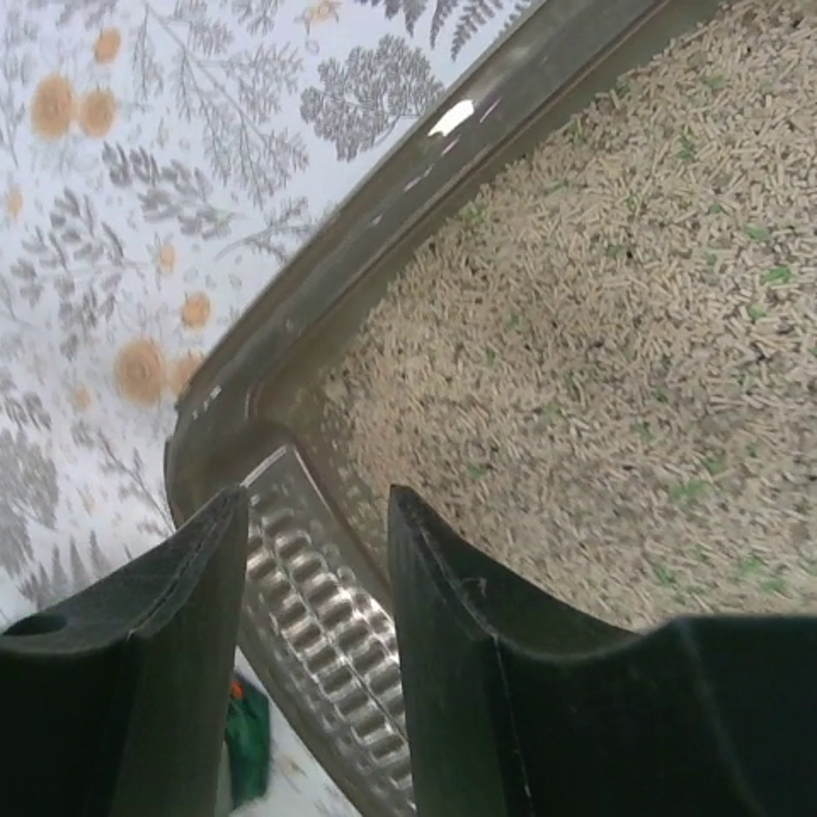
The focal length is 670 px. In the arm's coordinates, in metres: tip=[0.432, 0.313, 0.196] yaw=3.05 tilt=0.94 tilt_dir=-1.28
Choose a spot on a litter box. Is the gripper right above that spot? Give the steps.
Litter box: pixel (249, 392)
Spot straight below the gripper: (498, 451)
Gap right in the image: about -0.075 m
Gap up in the image: about 0.026 m
Image right, in the arm's axes = (cos(yaw), sin(yaw)) = (cos(3.05), sin(3.05)) = (-0.996, 0.091)
Image up, in the arm's axes = (-sin(yaw), cos(yaw)) = (-0.091, -0.996)
Move = gap right * image right + gap up * image up = -0.075 * (-0.996, 0.091) + 0.026 * (-0.091, -0.996) = (0.072, -0.033) m
Target = tip + move = (0.432, 0.313) + (0.072, -0.033) = (0.504, 0.280) m
Distance to move = sqrt(0.072^2 + (-0.033)^2) = 0.079 m
Lined up (within 0.02 m)? 0.079 >= 0.02, so no
